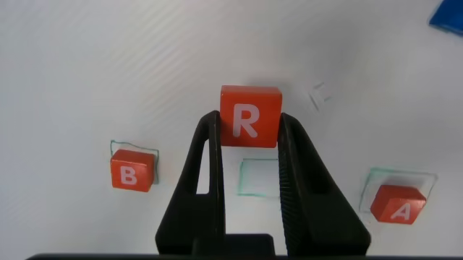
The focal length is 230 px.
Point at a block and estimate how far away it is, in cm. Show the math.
Pixel: (249, 103)
Edges: (221, 115), (279, 117)
Apparent span = √((279 - 221)² + (117 - 115)²) = 58 px
Real span ≈ 2.9 cm
Depth = focal length · real span / apparent span = 230 · 2.9 / 58 = 11.5 cm
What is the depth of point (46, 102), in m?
0.177
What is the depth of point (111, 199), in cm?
21.6
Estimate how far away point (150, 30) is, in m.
0.152
